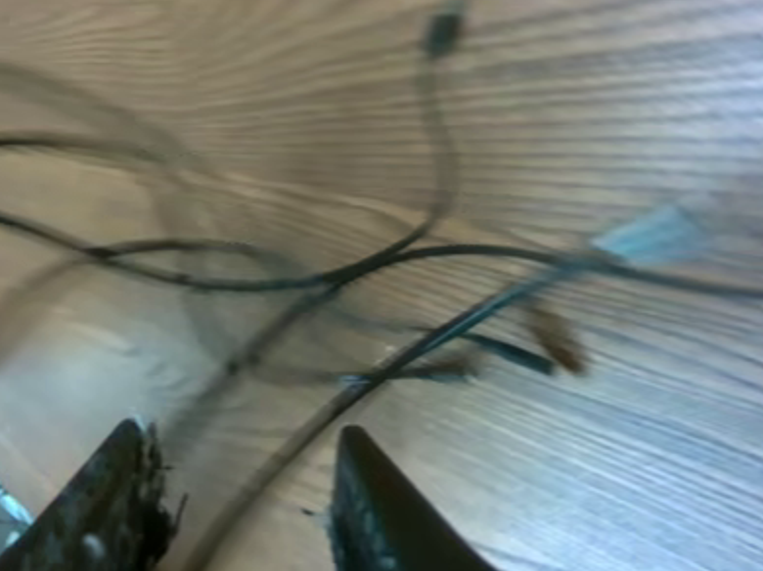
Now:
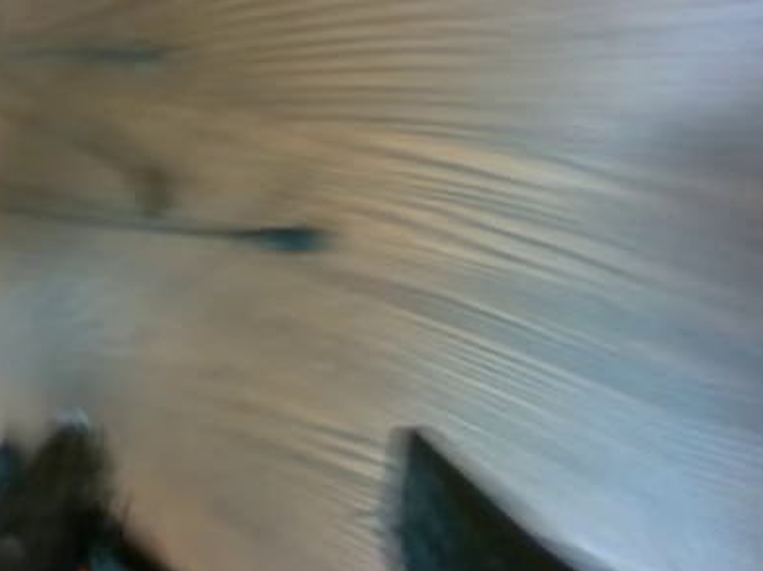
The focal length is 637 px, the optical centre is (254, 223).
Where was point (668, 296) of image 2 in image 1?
out of view
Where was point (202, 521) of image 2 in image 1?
out of view
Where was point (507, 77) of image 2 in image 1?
out of view
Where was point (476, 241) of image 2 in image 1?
[737, 375]
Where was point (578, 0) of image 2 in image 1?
out of view
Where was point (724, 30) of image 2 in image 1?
out of view
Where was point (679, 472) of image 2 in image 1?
out of view
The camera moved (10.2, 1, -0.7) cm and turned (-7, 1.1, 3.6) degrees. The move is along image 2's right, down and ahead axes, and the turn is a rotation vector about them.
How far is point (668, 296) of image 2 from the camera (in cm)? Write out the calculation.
Match in image 1: out of view, so can't triangulate
Depth ≈ 23.2 cm
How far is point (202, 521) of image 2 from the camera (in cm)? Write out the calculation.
Match in image 1: out of view, so can't triangulate
Depth ≈ 45.7 cm
